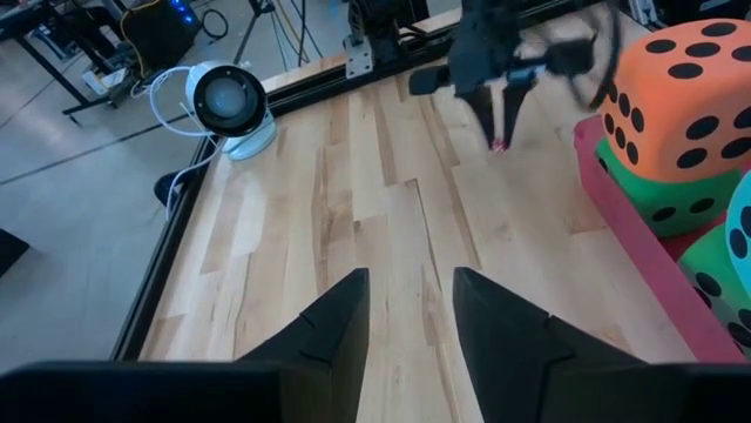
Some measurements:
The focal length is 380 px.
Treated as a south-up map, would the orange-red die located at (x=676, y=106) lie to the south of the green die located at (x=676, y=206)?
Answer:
Yes
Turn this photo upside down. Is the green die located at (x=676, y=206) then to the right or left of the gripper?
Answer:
Left
